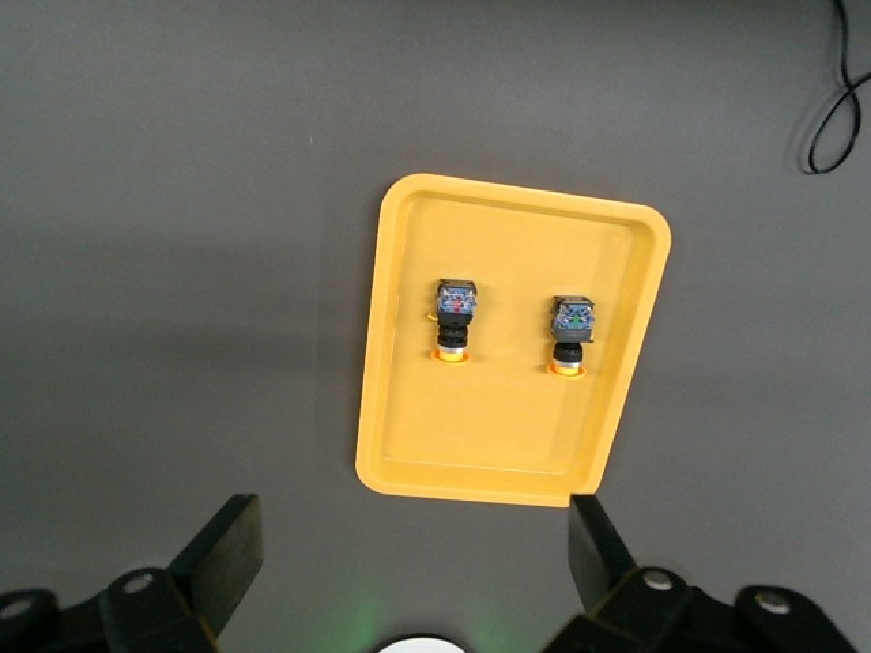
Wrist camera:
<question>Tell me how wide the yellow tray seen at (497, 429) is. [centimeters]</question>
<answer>That'd be about 26.5 centimeters.</answer>
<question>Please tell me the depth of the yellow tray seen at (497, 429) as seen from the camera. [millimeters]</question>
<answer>Somewhere near 572 millimeters.</answer>
